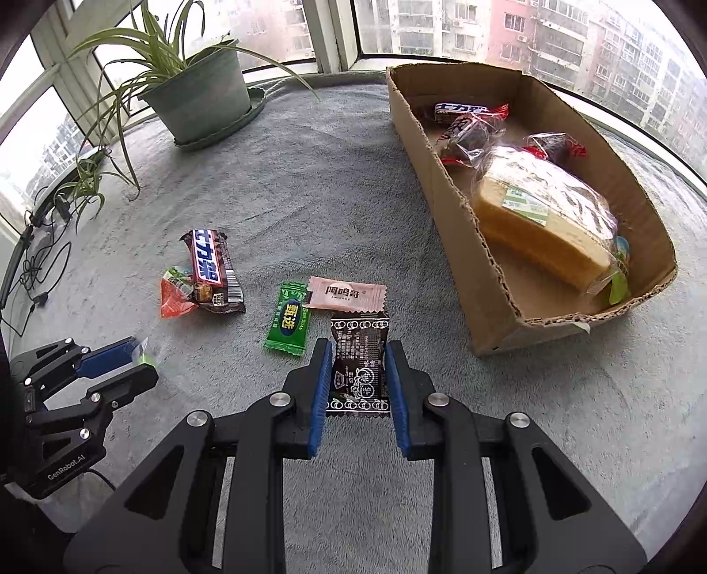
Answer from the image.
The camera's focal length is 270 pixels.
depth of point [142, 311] The distance from the camera to point [142, 311] is 7.3 inches.
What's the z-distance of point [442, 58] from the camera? Point [442, 58] appears at a camera distance of 11.2 inches.
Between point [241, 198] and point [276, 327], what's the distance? The estimated distance from point [276, 327] to point [241, 198] is 5.2 inches.
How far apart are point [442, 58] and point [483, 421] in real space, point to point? From point [442, 58] to point [483, 421] it is 17.0 inches.
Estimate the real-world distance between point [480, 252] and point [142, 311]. The segment joining point [480, 252] and point [142, 311] has a length of 10.1 inches.
